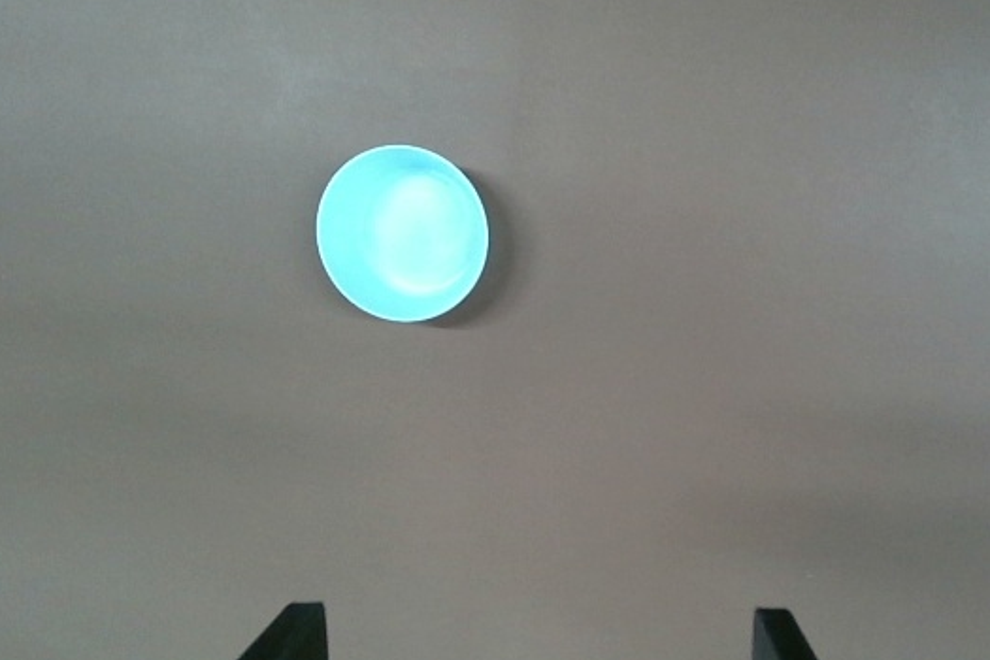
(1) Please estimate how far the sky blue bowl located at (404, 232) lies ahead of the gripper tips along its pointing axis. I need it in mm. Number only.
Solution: 387
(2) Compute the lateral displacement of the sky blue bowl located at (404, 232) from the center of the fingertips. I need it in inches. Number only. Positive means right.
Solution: -4.9
